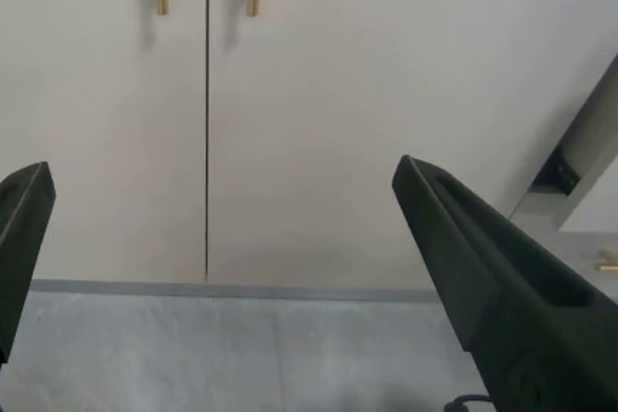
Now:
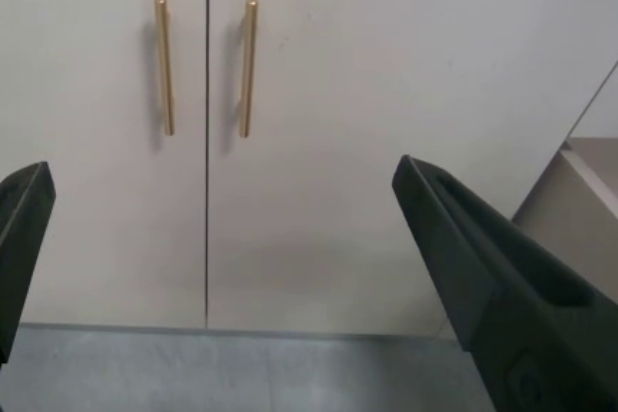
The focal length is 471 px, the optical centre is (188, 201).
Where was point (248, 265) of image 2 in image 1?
[254, 202]
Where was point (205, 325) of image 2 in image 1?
[204, 281]
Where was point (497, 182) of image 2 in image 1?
[547, 87]
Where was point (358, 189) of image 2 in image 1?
[383, 99]
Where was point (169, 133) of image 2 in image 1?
[162, 14]
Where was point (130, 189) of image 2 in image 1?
[118, 102]
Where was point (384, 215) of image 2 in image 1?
[412, 134]
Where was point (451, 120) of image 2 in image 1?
[498, 0]
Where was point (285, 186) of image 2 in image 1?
[298, 96]
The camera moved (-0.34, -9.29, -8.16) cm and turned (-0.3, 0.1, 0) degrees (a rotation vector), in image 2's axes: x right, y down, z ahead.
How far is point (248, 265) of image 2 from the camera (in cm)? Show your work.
In image 1: (254, 202)
Lens distortion: small
Corrected for the turn = (254, 202) rotated by (0.3, -0.1, 0) degrees = (253, 200)
Parallax in y = 200 - 265 = -65 px
Pixels from centre = 200 - 201 = -1 px
Depth = (focal length * move down - pixels from centre * move ahead) / parallax = (471 * (-9.29) - (-1) * (-8.16)) / (-65) = (-4375.59 - 8.16) / (-65) = -4383.75 / (-65) = 67.4 cm
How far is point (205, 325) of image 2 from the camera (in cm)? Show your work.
In image 1: (204, 281)
Lens distortion: small
Corrected for the turn = (204, 281) rotated by (0.3, -0.1, 0) degrees = (203, 278)
Parallax in y = 278 - 325 = -47 px
Pixels from centre = 278 - 201 = 77 px
Depth = (focal length * move down - pixels from centre * move ahead) / parallax = (471 * (-9.29) - 77 * (-8.16)) / (-47) = (-4375.59 - (-628.32)) / (-47) = -3747.27 / (-47) = 79.7 cm
